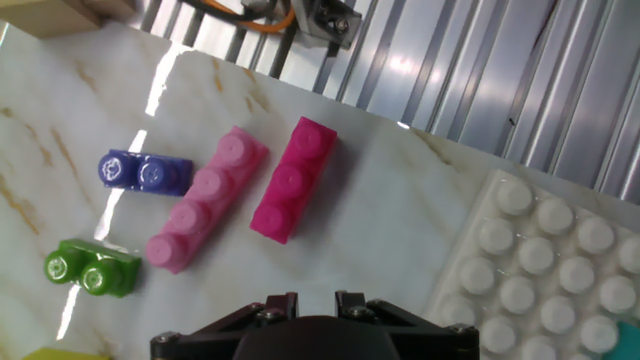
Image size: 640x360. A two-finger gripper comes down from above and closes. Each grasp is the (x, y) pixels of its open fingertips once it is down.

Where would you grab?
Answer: [[194, 162], [247, 207]]

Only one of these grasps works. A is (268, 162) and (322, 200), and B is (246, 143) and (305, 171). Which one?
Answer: A

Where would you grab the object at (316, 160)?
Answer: [[266, 166], [325, 194]]

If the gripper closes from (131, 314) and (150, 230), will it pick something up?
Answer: No

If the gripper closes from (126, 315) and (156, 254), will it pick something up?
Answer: No

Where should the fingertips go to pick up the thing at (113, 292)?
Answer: [[47, 249], [145, 288]]

